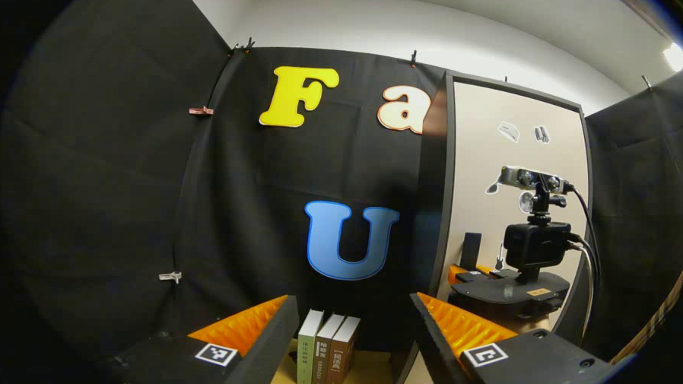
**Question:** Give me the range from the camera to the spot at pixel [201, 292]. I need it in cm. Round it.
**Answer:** 75cm.

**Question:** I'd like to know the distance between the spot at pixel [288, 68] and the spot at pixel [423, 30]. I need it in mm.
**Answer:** 812mm.

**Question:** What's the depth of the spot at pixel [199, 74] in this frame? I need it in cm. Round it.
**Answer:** 73cm.

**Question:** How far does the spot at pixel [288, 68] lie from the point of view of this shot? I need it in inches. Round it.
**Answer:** 36in.

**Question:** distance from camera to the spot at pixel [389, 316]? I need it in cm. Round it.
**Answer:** 81cm.

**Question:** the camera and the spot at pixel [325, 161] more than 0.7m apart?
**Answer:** Yes.

